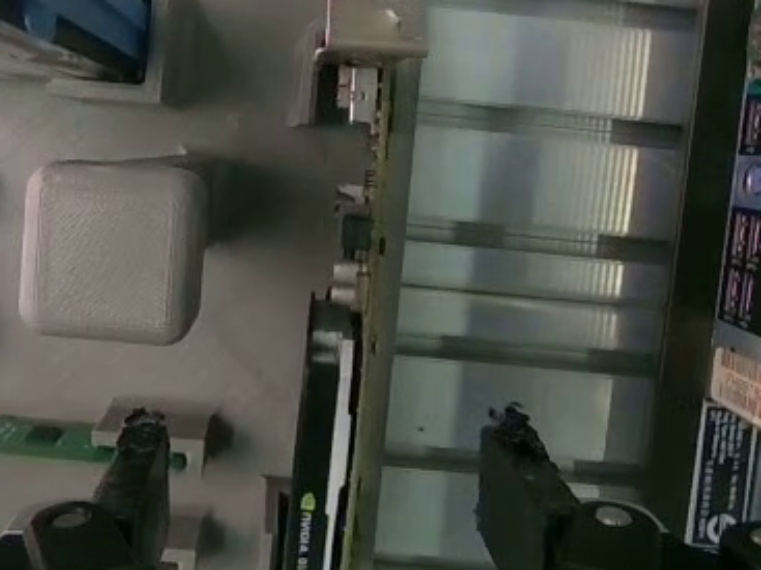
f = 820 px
1. The grey block at (x=113, y=233) width?
29 millimeters.
